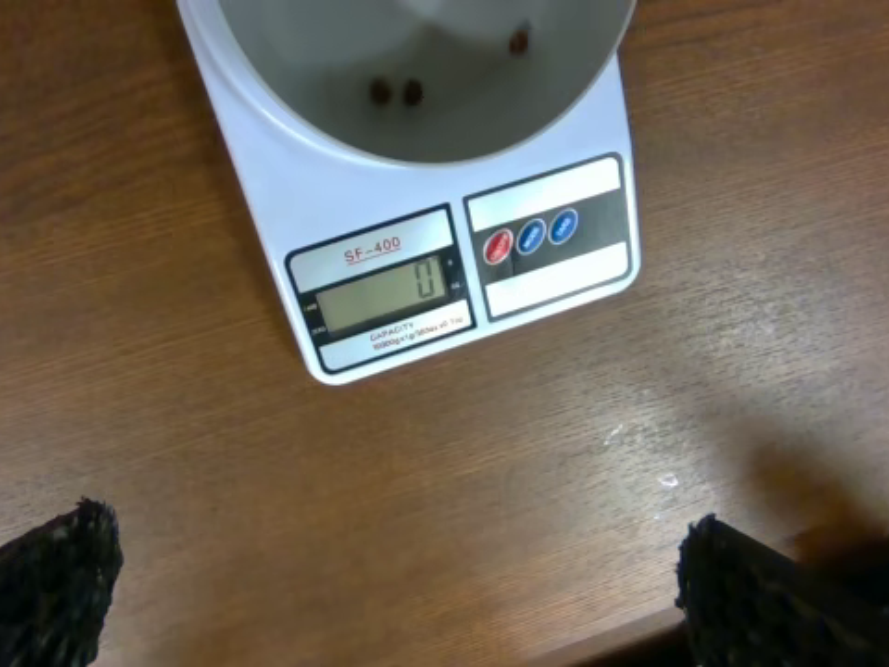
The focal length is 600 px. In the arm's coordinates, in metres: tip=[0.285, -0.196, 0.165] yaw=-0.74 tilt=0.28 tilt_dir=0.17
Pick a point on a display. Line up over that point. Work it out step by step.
Display: pixel (406, 286)
Spot straight below the gripper: (341, 328)
Offset right in the picture ≈ 0.026 m
Offset up in the picture ≈ 0.017 m
Picture right, in the arm's axes = (cos(yaw), sin(yaw)) = (cos(-0.74), sin(-0.74)) = (0.738, -0.674)
Picture up, in the arm's axes = (-sin(yaw), cos(yaw)) = (0.674, 0.738)
Move = offset right * picture right + offset up * picture up = 0.026 * (0.738, -0.674) + 0.017 * (0.674, 0.738) = (0.031, -0.005) m
Target = tip + move = (0.285, -0.196) + (0.031, -0.005) = (0.316, -0.201) m
Distance to move = sqrt(0.031^2 + (-0.005)^2) = 0.031 m
Lined up before the move (within 0.02 m)? 0.031 >= 0.02, so no
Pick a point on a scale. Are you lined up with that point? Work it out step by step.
Scale: pixel (443, 212)
Spot straight below the gripper: (341, 328)
Offset right in the picture ≈ 0.040 m
Offset up in the picture ≈ 0.046 m
Picture right, in the arm's axes = (cos(yaw), sin(yaw)) = (cos(-0.74), sin(-0.74)) = (0.738, -0.674)
Picture up, in the arm's axes = (-sin(yaw), cos(yaw)) = (0.674, 0.738)
Move = offset right * picture right + offset up * picture up = 0.040 * (0.738, -0.674) + 0.046 * (0.674, 0.738) = (0.061, 0.007) m
Target = tip + move = (0.285, -0.196) + (0.061, 0.007) = (0.346, -0.189) m
Distance to move = sqrt(0.061^2 + 0.007^2) = 0.061 m
Lined up (within 0.02 m)? 0.061 >= 0.02, so no
